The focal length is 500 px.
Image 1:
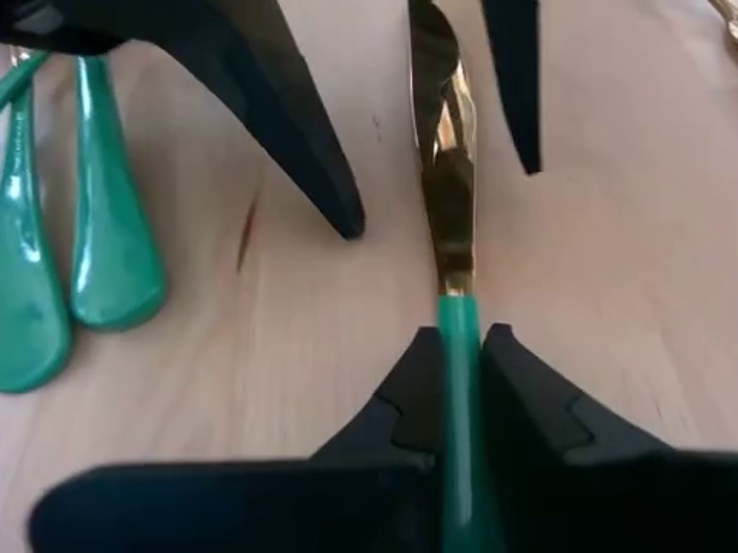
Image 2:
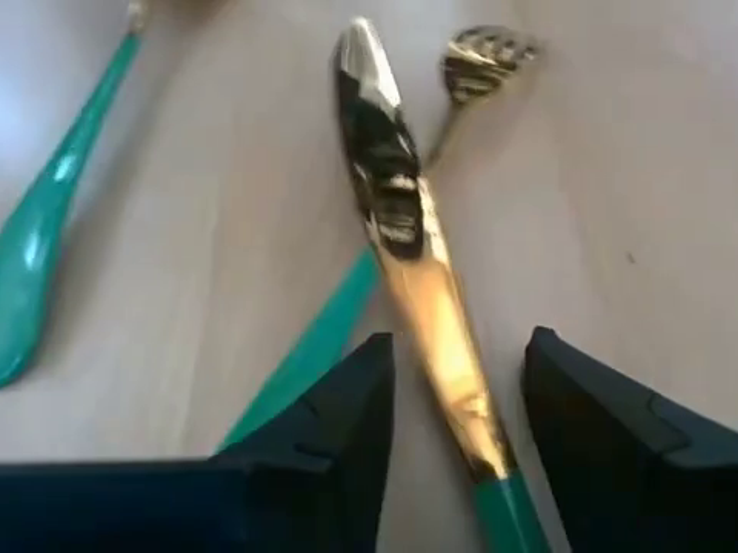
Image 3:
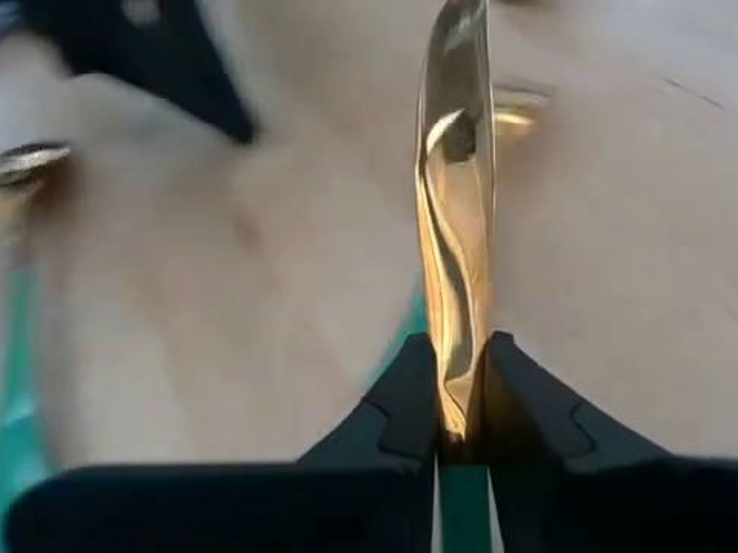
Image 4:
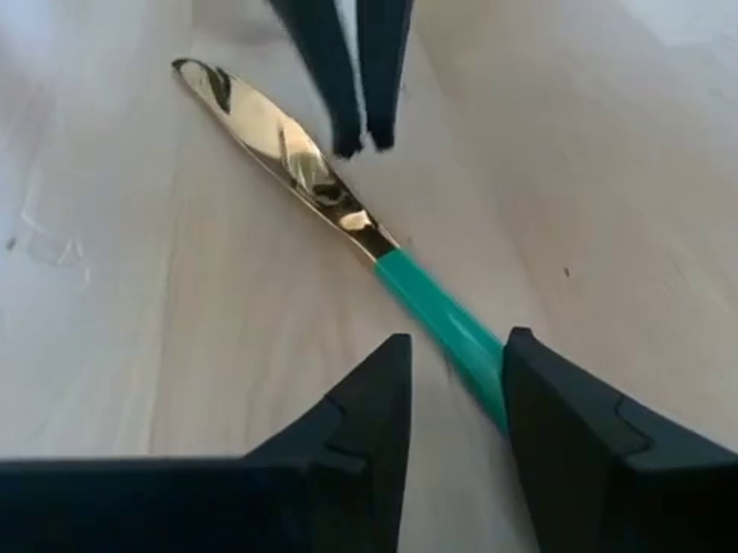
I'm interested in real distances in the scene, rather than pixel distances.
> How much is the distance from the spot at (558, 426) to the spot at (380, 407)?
1.1 inches
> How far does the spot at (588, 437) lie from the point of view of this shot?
2.6 inches
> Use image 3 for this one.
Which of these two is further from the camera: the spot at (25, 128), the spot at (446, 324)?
The spot at (25, 128)
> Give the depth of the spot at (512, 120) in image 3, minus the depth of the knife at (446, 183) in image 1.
2.2 inches
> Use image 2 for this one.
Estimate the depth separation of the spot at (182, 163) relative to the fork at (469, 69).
0.8 inches
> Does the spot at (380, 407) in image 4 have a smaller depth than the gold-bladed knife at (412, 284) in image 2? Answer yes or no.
Yes
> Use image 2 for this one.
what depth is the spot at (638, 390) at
2.9 inches
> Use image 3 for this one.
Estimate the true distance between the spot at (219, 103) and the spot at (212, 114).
0.2 inches
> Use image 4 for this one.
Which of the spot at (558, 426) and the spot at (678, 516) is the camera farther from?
The spot at (558, 426)
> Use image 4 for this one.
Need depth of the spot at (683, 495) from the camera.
1.8 inches
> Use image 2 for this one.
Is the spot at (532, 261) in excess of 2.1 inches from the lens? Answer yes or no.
Yes
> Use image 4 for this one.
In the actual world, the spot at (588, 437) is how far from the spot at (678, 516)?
0.7 inches
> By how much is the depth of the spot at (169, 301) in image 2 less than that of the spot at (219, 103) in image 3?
2.8 inches
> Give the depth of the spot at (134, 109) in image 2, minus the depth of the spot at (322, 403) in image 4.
3.4 inches
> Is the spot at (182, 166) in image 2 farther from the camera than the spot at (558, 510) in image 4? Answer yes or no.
Yes
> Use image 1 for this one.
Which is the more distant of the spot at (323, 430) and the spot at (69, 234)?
The spot at (69, 234)
